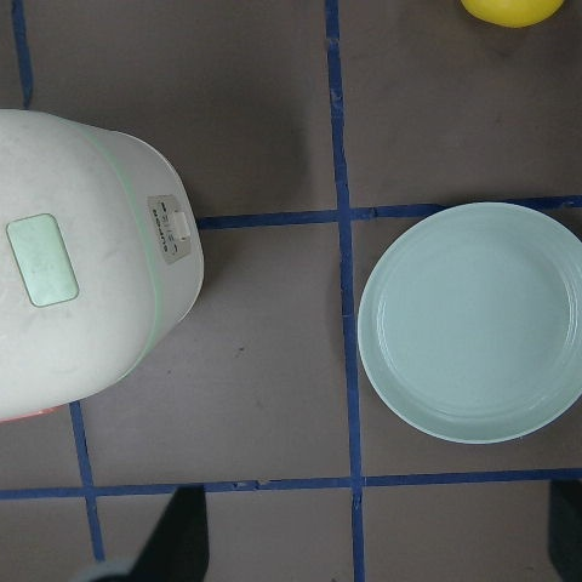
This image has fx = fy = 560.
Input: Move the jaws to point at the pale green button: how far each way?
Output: 16.2 cm left, 7.1 cm up.
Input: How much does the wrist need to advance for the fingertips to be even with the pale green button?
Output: Approximately 13.0 cm.
